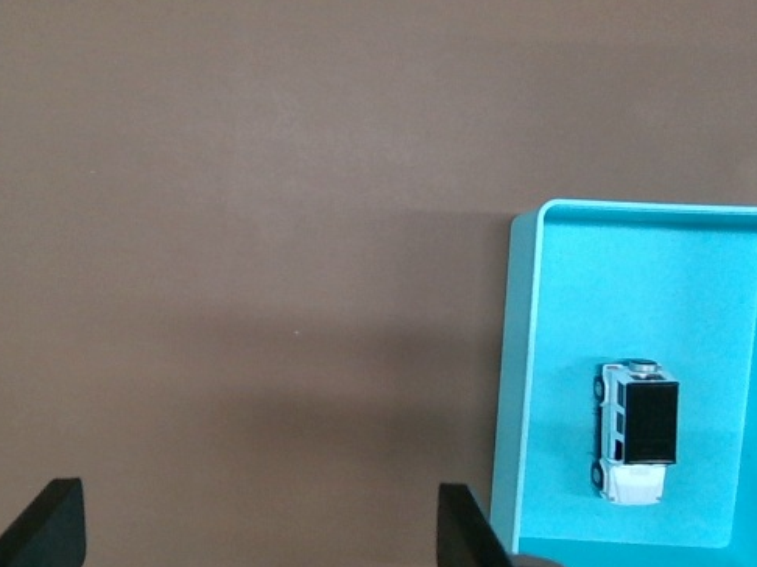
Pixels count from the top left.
The white jeep toy at 636,393 lies at roughly 19.5 inches from the camera.
Horizontally, the white jeep toy at 636,393 is offset from the gripper to the right.
